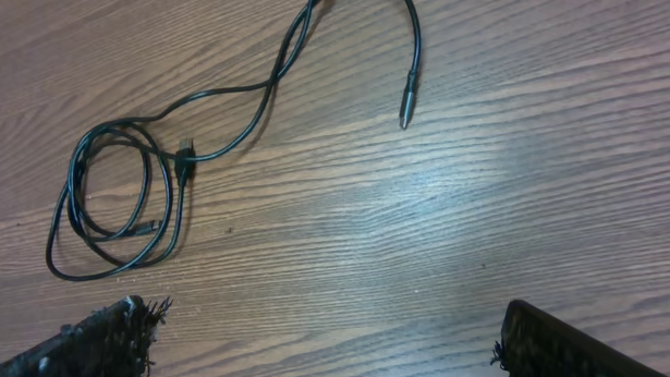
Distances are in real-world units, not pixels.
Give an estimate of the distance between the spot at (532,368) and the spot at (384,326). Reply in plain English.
The spot at (532,368) and the spot at (384,326) are 0.201 m apart.
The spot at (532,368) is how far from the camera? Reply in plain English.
The image puts the spot at (532,368) at a depth of 0.083 m.
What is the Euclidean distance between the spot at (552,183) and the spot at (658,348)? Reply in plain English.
The spot at (552,183) and the spot at (658,348) are 0.118 m apart.
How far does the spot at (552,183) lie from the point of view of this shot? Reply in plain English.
In this image, the depth of the spot at (552,183) is roughly 0.250 m.
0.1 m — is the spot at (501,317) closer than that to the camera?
no
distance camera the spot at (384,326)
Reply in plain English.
The estimated depth of the spot at (384,326) from the camera is 0.273 m.
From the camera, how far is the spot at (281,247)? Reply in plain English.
From the look of it, the spot at (281,247) is 0.304 m from the camera.
